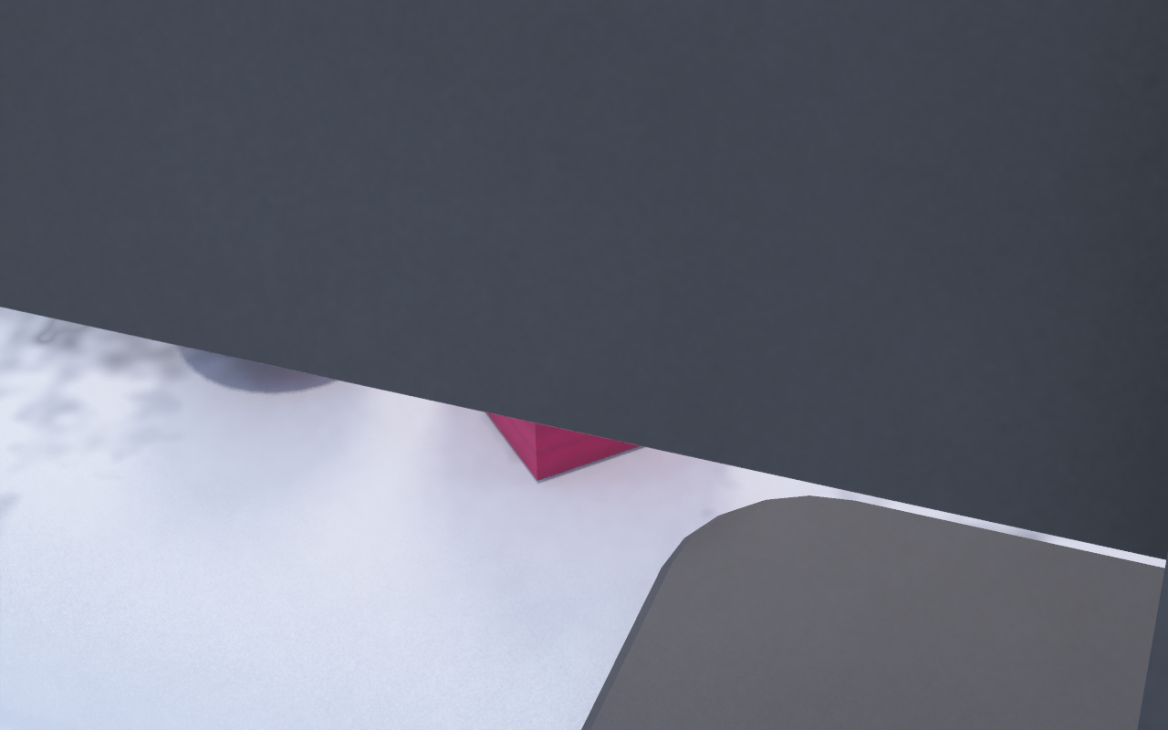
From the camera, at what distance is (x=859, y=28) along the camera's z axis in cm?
24.6

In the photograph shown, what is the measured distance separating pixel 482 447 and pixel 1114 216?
0.197 metres

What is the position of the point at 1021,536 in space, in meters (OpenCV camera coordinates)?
(0.073, 0.029, 0.408)

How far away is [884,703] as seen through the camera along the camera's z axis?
0.365 metres

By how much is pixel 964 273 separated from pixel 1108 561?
142mm

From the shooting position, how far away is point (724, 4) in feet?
0.818

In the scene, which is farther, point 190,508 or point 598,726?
point 190,508

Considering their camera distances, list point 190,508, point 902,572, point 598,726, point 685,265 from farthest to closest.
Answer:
point 190,508 → point 902,572 → point 598,726 → point 685,265

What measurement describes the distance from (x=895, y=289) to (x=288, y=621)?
0.163 m

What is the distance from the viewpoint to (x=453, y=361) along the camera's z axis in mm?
292

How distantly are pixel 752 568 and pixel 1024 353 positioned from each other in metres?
0.132

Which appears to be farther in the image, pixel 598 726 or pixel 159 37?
pixel 598 726

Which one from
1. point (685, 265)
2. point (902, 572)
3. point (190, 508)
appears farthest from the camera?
point (190, 508)

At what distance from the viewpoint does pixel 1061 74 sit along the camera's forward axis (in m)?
0.241

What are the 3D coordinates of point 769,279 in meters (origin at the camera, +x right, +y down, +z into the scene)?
(0.020, -0.009, 0.268)

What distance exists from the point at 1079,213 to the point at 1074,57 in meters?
0.018

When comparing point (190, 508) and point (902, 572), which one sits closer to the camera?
point (902, 572)

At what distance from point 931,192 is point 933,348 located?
0.066ft

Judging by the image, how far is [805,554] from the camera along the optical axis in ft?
1.282

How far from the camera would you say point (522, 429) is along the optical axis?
42.0 cm

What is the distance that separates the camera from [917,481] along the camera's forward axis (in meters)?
0.278

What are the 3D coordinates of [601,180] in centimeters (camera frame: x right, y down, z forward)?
(0.2, -2.0, 26.8)

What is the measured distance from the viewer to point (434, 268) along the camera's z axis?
0.934ft
